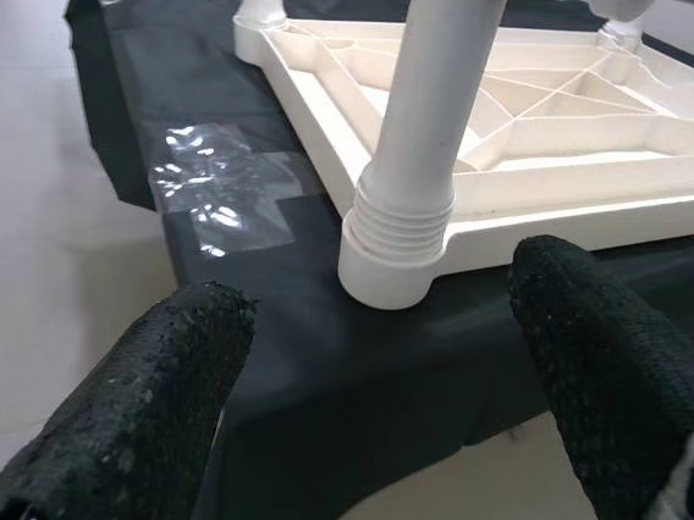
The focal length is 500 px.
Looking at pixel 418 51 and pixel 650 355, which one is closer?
pixel 650 355

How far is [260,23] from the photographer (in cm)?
48.1

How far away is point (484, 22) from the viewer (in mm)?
186

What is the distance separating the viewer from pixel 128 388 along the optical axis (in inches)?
2.46

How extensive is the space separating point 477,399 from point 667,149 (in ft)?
1.12

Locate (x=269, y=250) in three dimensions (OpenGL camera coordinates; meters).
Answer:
(-0.047, 0.005, -0.303)

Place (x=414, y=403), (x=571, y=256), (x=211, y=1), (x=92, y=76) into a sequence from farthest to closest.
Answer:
1. (x=92, y=76)
2. (x=211, y=1)
3. (x=414, y=403)
4. (x=571, y=256)

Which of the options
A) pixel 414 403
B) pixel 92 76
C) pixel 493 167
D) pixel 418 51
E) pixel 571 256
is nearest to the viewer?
pixel 571 256

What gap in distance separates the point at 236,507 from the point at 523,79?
0.47 metres

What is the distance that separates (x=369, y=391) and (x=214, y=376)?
0.567 ft

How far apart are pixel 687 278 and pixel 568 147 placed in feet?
0.51

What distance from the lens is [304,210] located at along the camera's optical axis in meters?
0.34

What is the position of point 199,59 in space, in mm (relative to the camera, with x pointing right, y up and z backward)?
(-147, 200, -492)

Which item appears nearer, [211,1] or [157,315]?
[157,315]

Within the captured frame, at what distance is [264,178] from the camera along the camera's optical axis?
0.36 metres

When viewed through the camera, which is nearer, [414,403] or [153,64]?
[414,403]

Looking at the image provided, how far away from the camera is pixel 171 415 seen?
0.07m

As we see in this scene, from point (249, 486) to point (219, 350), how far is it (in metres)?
0.18

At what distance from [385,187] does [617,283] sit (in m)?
0.16

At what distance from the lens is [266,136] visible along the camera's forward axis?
0.40 meters

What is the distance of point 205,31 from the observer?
1.784 feet

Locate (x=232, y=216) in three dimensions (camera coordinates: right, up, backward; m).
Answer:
(-0.074, 0.028, -0.322)

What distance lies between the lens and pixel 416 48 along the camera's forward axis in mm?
201
